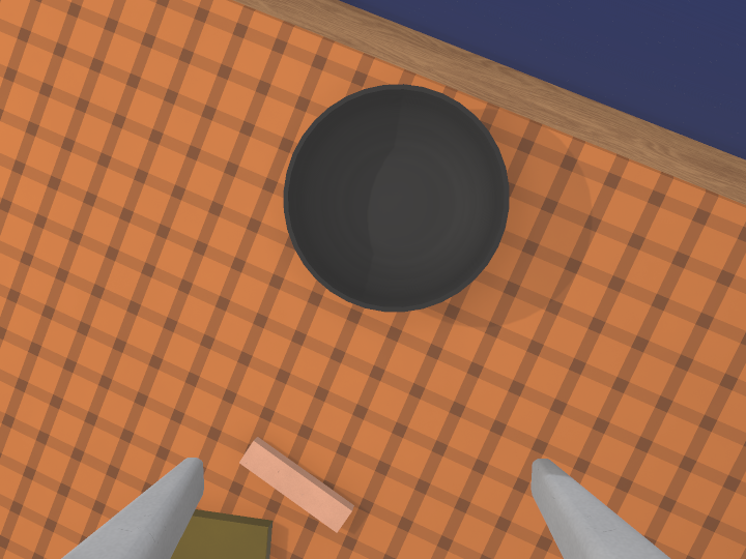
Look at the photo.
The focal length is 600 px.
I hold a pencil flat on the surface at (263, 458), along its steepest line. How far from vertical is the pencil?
90°.

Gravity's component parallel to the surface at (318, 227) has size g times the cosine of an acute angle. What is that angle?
43°.

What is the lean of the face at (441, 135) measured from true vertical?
49°.

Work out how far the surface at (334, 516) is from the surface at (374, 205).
8.4in.

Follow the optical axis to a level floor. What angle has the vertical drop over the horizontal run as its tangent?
82°.

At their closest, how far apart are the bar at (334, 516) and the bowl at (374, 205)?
5.0in.

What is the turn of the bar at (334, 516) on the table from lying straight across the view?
34°.

